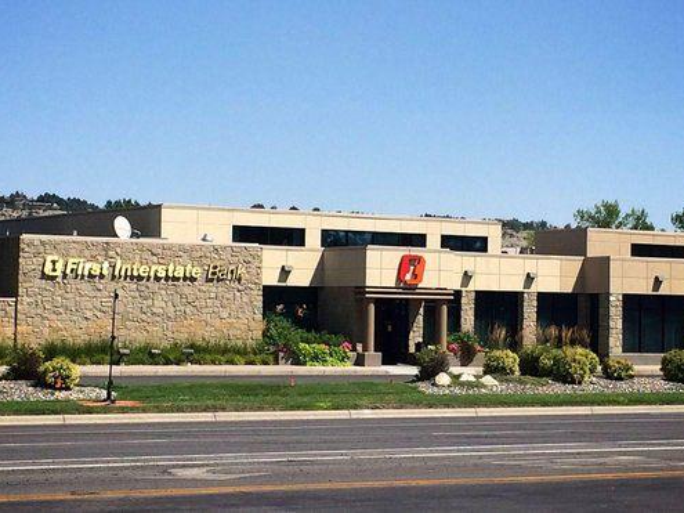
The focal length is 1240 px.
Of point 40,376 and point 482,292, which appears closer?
point 40,376

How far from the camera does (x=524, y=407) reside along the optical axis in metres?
34.7

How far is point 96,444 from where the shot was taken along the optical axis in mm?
23122

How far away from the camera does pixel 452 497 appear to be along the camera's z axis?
1670 cm

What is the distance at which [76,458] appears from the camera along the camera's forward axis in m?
20.6

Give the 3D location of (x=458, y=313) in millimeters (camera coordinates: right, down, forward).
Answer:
(5505, 2687, 58797)

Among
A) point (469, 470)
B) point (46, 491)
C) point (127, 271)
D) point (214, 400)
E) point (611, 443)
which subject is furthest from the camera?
point (127, 271)

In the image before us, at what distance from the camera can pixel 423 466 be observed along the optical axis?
20.2 metres

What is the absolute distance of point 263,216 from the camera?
5960cm

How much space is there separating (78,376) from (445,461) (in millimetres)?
16763

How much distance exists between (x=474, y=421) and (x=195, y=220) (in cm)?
2942

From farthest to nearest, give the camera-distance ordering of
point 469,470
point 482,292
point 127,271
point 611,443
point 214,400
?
point 482,292 → point 127,271 → point 214,400 → point 611,443 → point 469,470

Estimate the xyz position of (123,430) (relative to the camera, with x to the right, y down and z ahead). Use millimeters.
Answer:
(-4665, 3720, 26513)

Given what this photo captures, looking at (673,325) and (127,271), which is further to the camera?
(673,325)

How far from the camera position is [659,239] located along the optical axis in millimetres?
66203

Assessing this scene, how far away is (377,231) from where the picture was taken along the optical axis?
6190 cm

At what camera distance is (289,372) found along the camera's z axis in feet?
160

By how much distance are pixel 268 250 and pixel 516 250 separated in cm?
2694

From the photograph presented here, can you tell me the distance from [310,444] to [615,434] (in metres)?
7.37

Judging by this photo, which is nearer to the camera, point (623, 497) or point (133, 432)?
point (623, 497)

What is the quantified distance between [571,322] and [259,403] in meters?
32.6

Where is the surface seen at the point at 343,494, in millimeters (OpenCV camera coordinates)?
(19, 3213, 16766)

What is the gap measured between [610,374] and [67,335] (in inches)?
827
